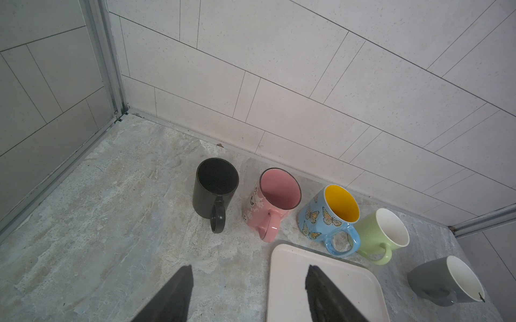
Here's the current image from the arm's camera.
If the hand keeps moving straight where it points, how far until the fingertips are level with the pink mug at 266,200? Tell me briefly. Approx. 200 mm.
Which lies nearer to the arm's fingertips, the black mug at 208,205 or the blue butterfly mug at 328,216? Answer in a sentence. Closest is the black mug.
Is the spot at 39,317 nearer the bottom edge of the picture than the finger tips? Yes.
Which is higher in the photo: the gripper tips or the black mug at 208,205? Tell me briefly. The black mug at 208,205 is higher in the photo.
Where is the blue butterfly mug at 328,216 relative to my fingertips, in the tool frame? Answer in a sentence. The gripper should go 163 mm to the right, 150 mm down and 222 mm forward.
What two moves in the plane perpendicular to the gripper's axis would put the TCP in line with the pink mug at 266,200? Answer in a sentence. Aligning the claw with the pink mug at 266,200 in gripper coordinates takes 33 mm to the right and 97 mm down.
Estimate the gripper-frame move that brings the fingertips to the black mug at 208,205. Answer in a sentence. The fingertips will meet the black mug at 208,205 after a gripper-frame move of 73 mm to the left, 118 mm down and 216 mm forward.
